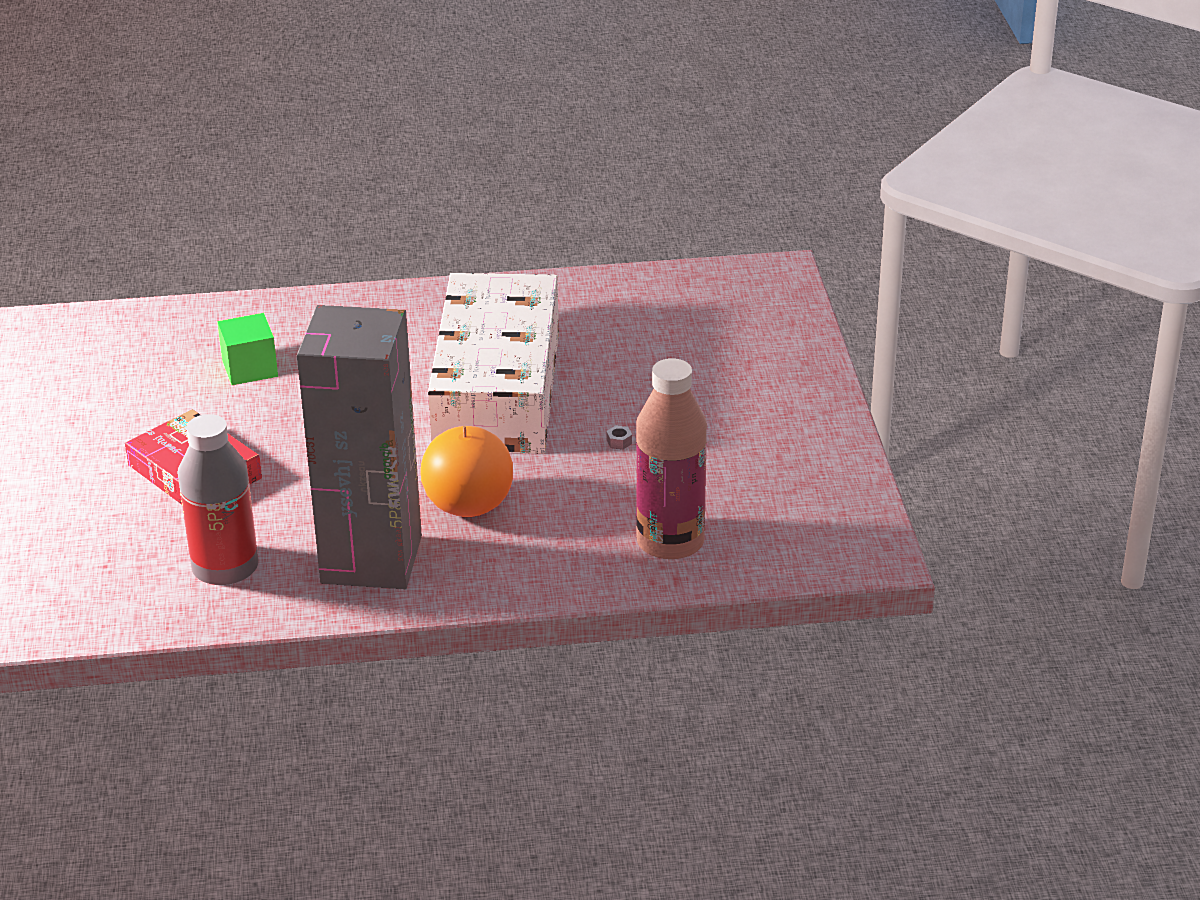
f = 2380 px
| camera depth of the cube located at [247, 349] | 2.07m |
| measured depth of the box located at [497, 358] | 2.00m |
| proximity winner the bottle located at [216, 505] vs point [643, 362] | the bottle located at [216, 505] |
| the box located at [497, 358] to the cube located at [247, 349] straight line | 0.23m |
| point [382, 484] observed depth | 1.80m |
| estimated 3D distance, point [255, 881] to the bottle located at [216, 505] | 0.95m |
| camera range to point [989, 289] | 3.62m |
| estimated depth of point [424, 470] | 1.91m |
